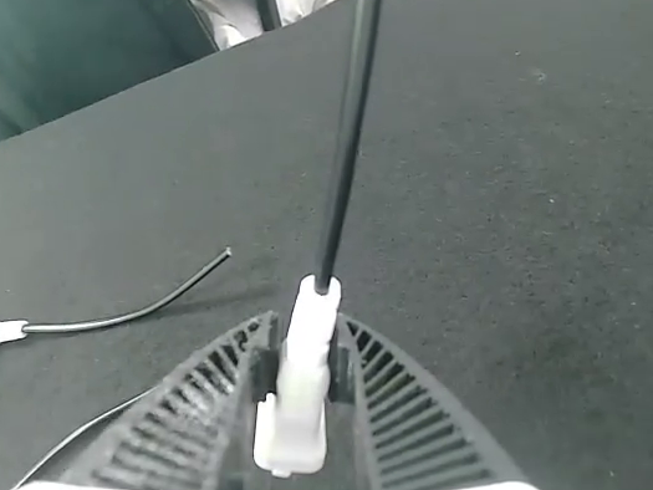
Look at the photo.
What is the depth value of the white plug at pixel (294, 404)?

It's 125 mm away.

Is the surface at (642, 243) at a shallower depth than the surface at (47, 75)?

yes

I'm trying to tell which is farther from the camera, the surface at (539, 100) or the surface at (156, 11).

The surface at (156, 11) is further away.

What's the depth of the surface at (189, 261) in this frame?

About 271 mm from the camera.

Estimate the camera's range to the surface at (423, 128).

Maybe 265 mm.

